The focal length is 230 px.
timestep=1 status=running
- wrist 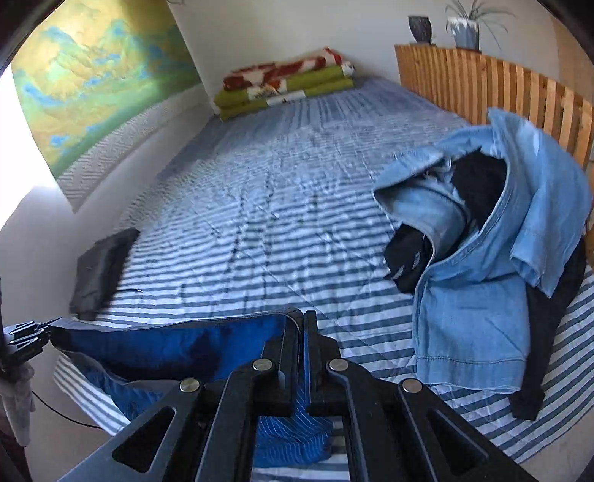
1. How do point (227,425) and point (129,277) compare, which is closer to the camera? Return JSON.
{"result": "point (227,425)"}
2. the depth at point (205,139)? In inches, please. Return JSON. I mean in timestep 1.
{"result_in": 48.7}
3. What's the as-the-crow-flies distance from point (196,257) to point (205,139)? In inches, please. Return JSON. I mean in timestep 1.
{"result_in": 42.0}
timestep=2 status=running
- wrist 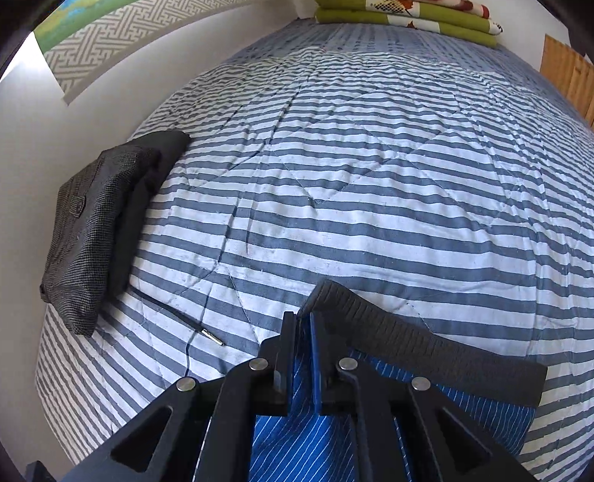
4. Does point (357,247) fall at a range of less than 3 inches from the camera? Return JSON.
{"result": false}
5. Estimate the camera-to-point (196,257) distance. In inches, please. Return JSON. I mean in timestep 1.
{"result_in": 18.1}
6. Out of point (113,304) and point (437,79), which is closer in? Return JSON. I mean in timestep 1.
{"result": "point (113,304)"}
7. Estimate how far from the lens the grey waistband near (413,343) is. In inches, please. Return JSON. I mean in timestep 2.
{"result_in": 4.6}
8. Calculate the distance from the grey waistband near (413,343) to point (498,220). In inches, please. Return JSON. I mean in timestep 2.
{"result_in": 5.4}
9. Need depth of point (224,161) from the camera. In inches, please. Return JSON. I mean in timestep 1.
{"result_in": 31.0}
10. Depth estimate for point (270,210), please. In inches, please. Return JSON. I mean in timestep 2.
{"result_in": 8.1}
